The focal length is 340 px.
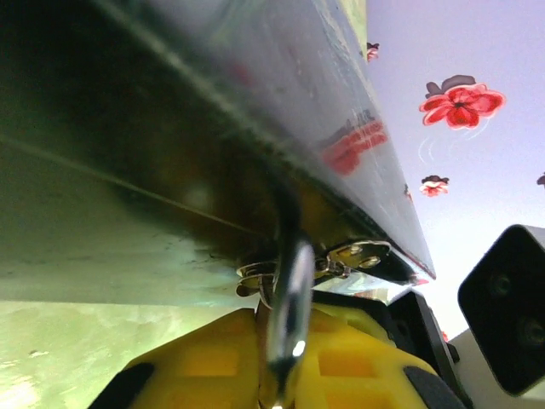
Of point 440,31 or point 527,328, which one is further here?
point 440,31

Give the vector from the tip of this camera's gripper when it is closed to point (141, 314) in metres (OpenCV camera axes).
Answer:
(-0.072, 0.030, 0.084)

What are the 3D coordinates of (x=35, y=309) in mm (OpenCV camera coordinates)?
(-97, 43, 135)

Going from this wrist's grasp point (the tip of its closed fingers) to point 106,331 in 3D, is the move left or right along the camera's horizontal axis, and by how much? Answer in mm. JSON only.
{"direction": "left", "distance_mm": 82}

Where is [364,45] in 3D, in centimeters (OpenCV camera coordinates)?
(15.2, -26.1, 54.7)

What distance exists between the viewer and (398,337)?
140mm

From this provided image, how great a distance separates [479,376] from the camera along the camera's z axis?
153 mm

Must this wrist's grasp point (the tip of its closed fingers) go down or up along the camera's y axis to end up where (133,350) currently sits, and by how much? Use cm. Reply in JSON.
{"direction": "down", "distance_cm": 4.7}

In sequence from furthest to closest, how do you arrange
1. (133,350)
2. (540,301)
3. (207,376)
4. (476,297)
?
(133,350)
(476,297)
(540,301)
(207,376)

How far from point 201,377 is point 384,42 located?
0.666m

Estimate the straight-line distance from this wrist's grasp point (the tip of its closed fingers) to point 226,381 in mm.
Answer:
38

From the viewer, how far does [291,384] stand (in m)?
0.060

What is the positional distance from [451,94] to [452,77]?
0.026m

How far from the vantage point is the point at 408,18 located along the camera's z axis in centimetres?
57.7

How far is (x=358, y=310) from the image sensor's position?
13.6 cm

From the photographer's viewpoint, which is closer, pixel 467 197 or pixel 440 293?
pixel 467 197

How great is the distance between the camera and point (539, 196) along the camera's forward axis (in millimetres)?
511

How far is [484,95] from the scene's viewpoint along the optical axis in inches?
20.99

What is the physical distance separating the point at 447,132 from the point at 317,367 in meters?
0.599

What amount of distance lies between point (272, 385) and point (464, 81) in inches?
24.58

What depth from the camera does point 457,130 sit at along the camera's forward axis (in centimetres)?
55.7

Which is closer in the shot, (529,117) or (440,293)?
(529,117)

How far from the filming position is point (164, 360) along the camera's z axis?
6.6 cm

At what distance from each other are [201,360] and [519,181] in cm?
61.2

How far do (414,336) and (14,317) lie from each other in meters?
0.165

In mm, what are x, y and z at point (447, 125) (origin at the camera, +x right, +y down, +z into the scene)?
(297, -133, 564)

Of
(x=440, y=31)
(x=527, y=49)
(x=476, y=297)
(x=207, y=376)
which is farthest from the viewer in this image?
(x=440, y=31)
